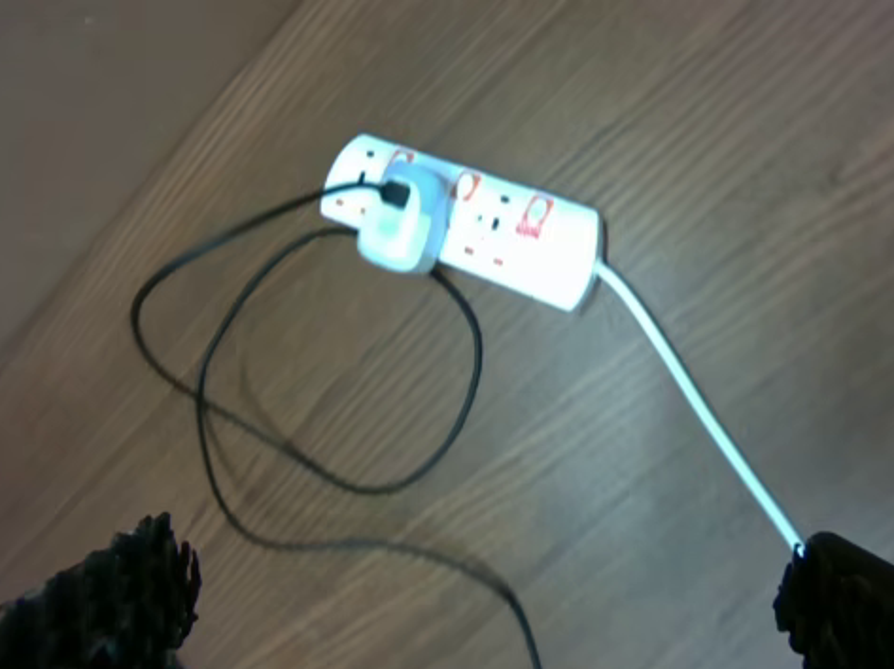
[request] Distance, please: fingertips to the socket. Tell me briefly.
[reply] The distance separating the socket from the fingertips is 32.1 cm.
